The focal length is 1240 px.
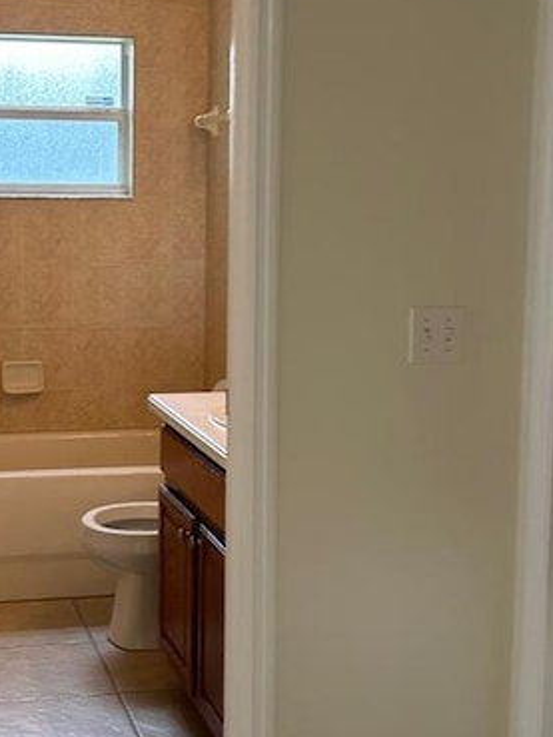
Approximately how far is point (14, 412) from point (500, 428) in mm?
2721

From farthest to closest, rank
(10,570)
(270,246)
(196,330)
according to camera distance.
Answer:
(196,330) > (10,570) > (270,246)

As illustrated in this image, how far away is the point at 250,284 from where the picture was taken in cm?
245

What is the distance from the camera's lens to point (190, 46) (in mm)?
4960

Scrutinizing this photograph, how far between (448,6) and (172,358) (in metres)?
2.78

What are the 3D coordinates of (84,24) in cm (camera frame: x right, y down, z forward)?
(-76, -136, 482)

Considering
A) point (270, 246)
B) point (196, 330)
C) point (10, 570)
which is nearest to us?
point (270, 246)

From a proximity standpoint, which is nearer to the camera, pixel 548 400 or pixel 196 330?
pixel 548 400

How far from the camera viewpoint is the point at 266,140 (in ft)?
7.87

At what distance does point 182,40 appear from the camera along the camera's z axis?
4.95 metres

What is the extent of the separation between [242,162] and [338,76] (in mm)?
254

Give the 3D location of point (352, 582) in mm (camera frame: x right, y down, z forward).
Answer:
(154, 441, 2593)

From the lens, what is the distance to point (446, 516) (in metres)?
2.64

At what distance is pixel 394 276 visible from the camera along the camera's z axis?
254 centimetres

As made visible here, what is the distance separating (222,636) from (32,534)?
60.4 inches

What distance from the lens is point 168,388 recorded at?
16.7ft

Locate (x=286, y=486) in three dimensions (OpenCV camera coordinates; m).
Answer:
(0.02, 0.24, 2.52)

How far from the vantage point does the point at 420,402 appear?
2583mm

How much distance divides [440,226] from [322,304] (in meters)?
0.29

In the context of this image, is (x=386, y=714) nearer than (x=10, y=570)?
Yes

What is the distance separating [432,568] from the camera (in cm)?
264

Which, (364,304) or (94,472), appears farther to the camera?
(94,472)

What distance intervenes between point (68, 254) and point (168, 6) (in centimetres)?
107
